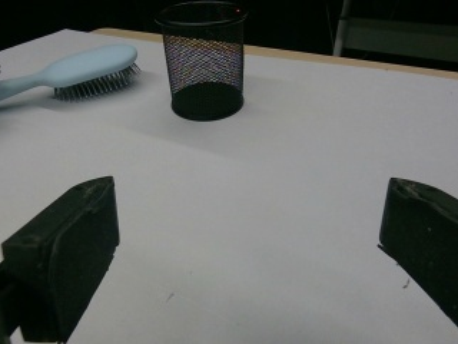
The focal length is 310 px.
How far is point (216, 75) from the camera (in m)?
0.302
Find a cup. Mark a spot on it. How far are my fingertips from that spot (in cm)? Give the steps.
Where the fingertips would meet: at (245, 189), depth ≈ 11.2 cm
Cup: at (202, 25), depth ≈ 26.5 cm
Forward = object depth - fingertip depth = 26.5 - 11.2 = 15.3 cm
Right of the fingertips ≈ -2.5 cm
Down from the fingertips ≈ -13.1 cm
Distance = √(forward² + right² + down²) = √(15.3² + (-2.5)² + (-13.1)²) = 20.3 cm
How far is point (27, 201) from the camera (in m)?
0.249
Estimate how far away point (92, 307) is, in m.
0.179
